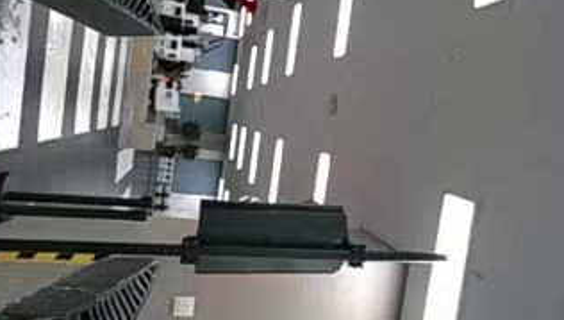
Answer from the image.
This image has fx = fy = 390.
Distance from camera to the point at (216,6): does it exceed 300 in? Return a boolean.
True
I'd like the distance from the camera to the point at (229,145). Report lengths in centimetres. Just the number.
1059.3
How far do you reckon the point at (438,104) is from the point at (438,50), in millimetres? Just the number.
394
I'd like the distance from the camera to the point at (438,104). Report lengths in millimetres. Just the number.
2577
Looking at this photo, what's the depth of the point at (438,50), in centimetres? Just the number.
263.4
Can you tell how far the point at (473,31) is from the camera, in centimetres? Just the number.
229.3
